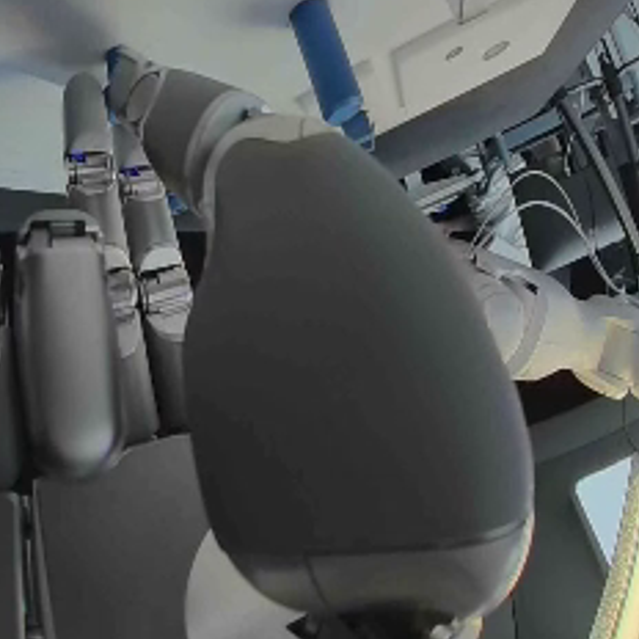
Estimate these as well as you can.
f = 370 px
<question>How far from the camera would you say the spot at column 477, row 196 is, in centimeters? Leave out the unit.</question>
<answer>154.9</answer>
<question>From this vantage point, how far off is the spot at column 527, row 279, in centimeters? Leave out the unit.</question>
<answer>42.7</answer>
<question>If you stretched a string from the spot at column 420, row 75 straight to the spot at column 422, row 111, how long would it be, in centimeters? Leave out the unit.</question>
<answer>10.5</answer>
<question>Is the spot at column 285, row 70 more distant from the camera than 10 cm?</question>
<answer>yes</answer>
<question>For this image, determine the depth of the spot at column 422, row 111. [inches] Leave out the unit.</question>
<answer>13.3</answer>
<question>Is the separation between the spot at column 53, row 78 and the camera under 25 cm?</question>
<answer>yes</answer>
